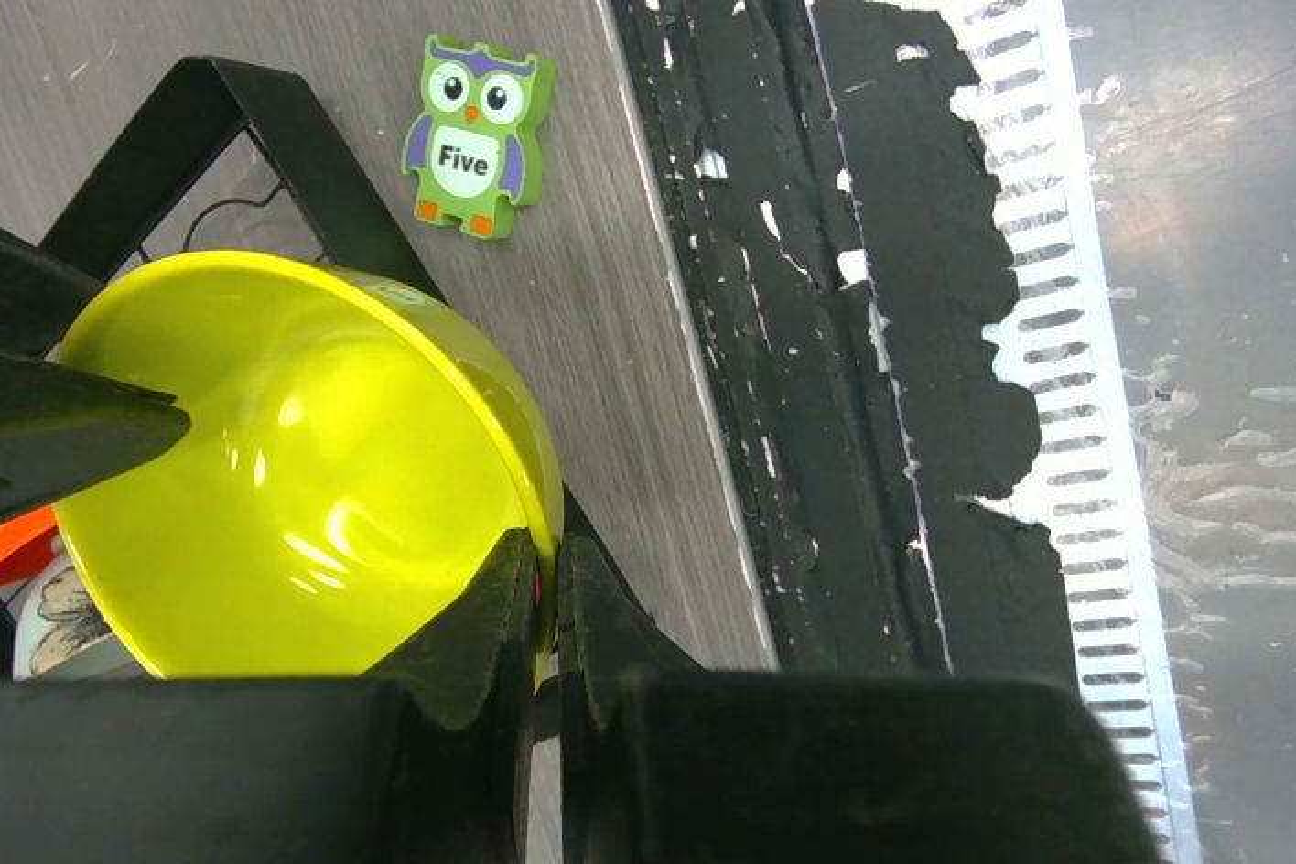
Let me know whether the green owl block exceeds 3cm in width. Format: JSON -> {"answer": true}
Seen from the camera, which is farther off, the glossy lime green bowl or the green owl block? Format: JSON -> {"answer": "green owl block"}
